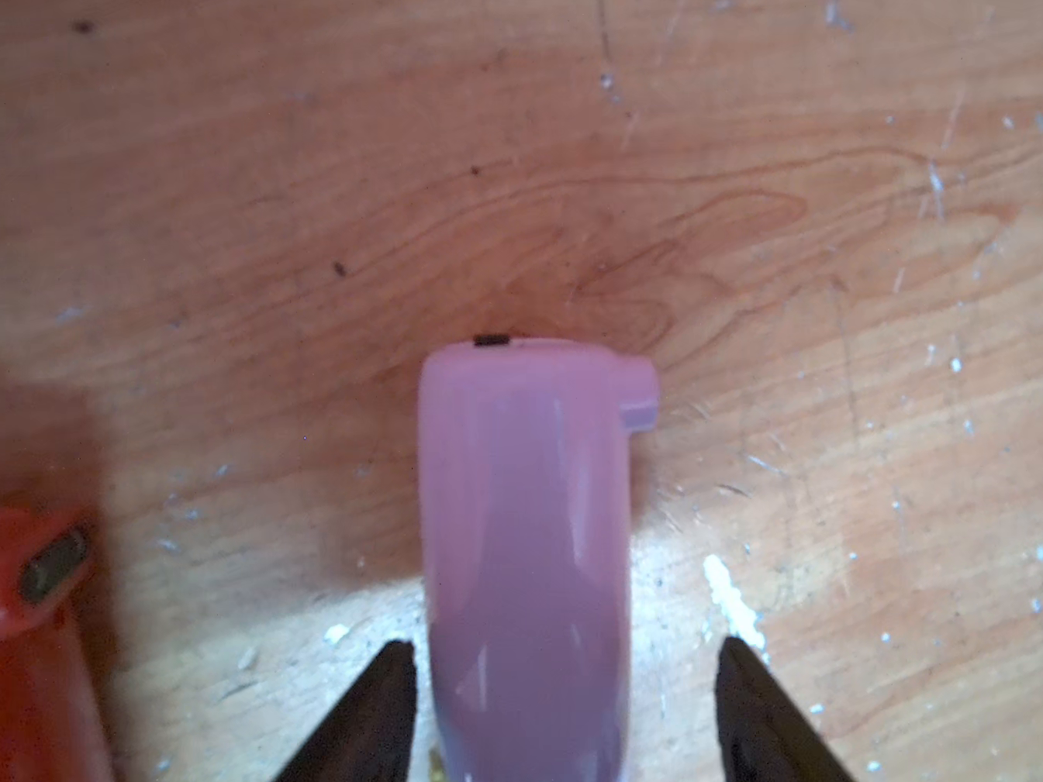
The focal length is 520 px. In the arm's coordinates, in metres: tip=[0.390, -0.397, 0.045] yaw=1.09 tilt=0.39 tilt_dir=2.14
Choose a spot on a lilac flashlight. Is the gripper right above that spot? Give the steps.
Lilac flashlight: at (526, 532)
Going straight down, the gripper lands at: (561, 662)
Error right in the picture ≈ -0.007 m
Error up in the picture ≈ 0.028 m
Picture right, in the arm's axes = (cos(yaw), sin(yaw)) = (cos(1.09), sin(1.09)) = (0.462, 0.887)
Picture up, in the arm's axes = (-sin(yaw), cos(yaw)) = (-0.887, 0.462)
Move = error right × picture right + error up × picture up = -0.007 × (0.462, 0.887) + 0.028 × (-0.887, 0.462) = (-0.028, 0.007) m
New position = tip + move = (0.390, -0.397) + (-0.028, 0.007) = (0.362, -0.390) m
Length of the move = √((-0.028)² + 0.007²) = 0.029 m
Lined up (within 0.02 m)? 0.029 ≥ 0.02, so no
